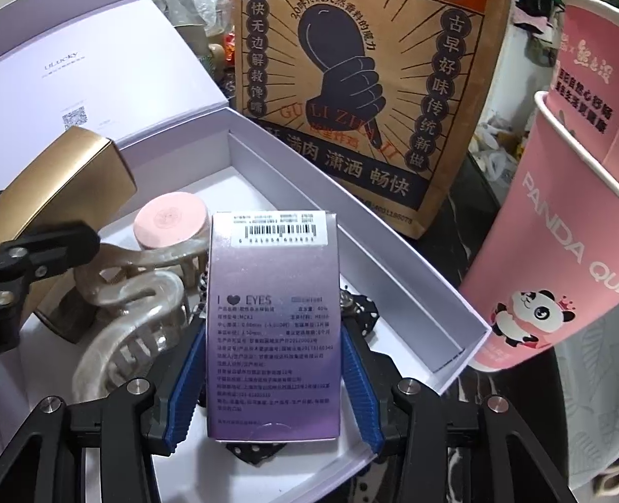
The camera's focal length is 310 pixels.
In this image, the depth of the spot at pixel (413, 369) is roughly 15.1 cm.
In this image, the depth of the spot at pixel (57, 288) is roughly 12.9 cm.
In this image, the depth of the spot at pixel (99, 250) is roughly 12.0 cm.
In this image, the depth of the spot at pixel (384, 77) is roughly 14.5 cm.
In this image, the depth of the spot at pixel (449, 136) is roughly 14.8 cm.
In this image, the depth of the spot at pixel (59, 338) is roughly 14.2 cm.
